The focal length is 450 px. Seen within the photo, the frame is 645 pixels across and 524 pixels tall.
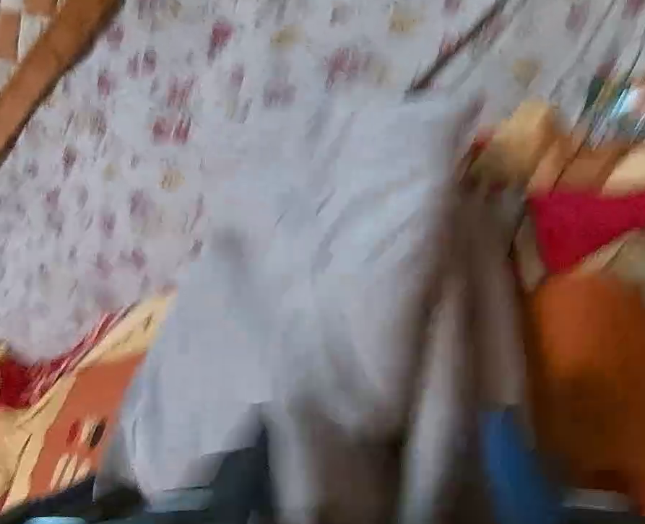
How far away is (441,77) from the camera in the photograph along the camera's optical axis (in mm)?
307

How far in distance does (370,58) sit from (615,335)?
26.7cm

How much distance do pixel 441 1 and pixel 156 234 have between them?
35.0 cm

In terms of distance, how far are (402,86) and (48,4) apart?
1.382 feet

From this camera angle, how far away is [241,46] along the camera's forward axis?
0.37m

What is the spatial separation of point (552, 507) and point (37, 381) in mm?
782

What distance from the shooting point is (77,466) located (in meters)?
0.36

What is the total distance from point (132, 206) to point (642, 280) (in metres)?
0.46

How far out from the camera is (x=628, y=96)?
0.734 ft

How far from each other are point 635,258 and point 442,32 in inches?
8.53

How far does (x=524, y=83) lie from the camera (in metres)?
0.29

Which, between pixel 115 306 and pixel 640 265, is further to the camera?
pixel 115 306

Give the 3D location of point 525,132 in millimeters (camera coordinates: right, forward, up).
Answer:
(127, 256, 86)

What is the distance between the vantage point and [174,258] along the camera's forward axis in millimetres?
456

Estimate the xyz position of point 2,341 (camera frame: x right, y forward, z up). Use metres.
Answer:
(-0.622, 0.687, -0.132)

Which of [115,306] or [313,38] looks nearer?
[313,38]

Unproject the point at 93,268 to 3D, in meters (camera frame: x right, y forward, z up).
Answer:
(-0.289, 0.509, -0.002)

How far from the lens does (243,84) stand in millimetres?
372

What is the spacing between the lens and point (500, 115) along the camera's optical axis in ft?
1.00

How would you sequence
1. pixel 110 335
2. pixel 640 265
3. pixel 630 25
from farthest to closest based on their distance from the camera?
pixel 110 335
pixel 630 25
pixel 640 265

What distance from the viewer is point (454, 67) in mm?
301

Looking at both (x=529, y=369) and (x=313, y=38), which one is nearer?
(x=529, y=369)

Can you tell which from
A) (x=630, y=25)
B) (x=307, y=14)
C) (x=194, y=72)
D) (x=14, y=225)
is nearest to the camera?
(x=630, y=25)
